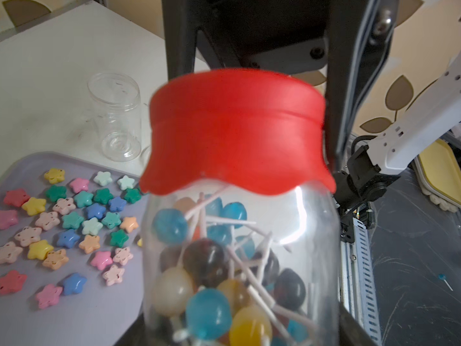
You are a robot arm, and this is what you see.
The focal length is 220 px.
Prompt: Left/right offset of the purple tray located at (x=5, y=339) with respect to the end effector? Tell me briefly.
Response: I'd say 25.1 centimetres to the left.

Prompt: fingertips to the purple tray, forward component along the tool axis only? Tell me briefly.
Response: The purple tray is 7.0 centimetres ahead.

